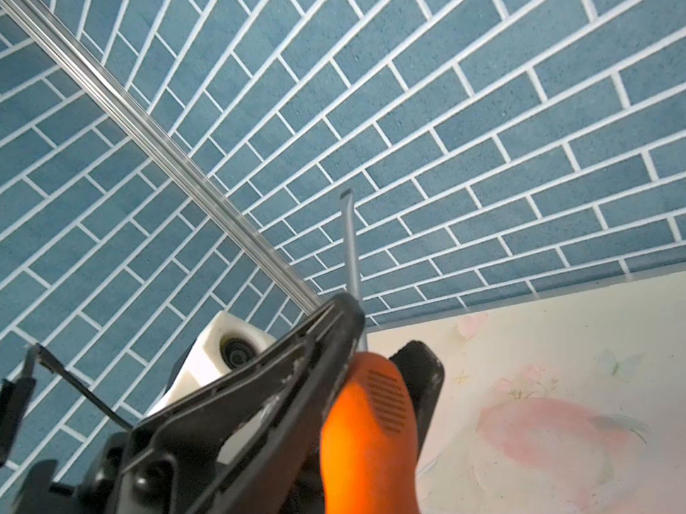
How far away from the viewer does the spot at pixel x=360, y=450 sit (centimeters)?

It's 8.2 centimeters away.

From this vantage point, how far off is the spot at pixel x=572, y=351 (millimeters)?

It's 457 millimeters away.

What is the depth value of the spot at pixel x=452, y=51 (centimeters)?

The depth is 45.5 centimeters.

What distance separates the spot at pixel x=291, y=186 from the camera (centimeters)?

71.2 centimeters from the camera.

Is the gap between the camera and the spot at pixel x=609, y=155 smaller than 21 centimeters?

No

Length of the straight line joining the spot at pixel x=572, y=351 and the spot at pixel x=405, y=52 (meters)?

Around 0.359 meters, point to point.

